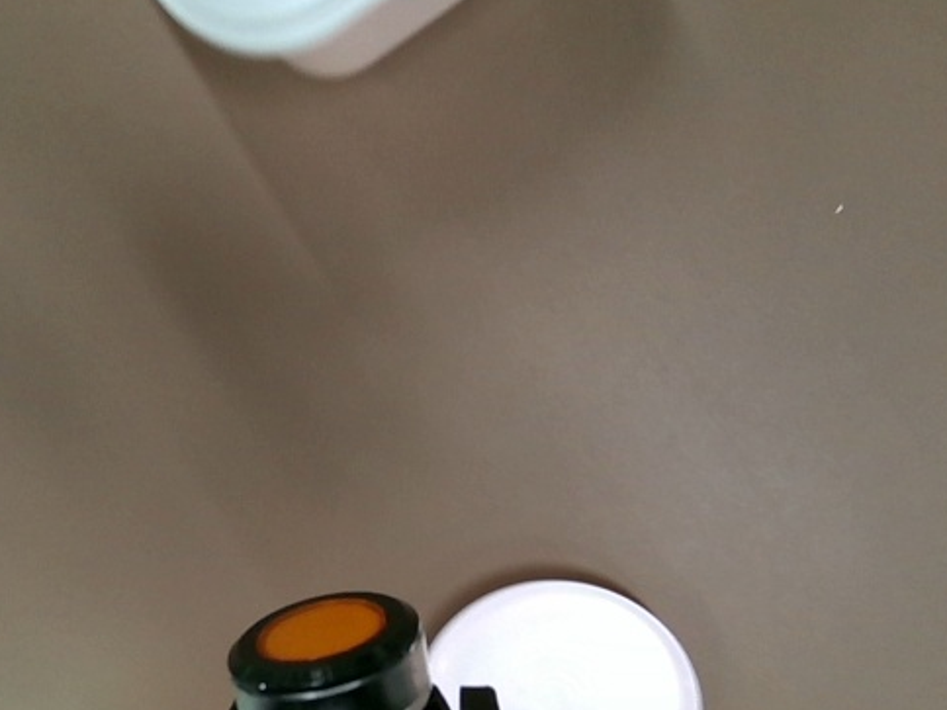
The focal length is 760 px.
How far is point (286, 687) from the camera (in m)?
0.121
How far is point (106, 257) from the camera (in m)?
0.496
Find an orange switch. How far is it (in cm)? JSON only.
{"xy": [329, 669], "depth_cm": 12.2}
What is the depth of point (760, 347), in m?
0.462
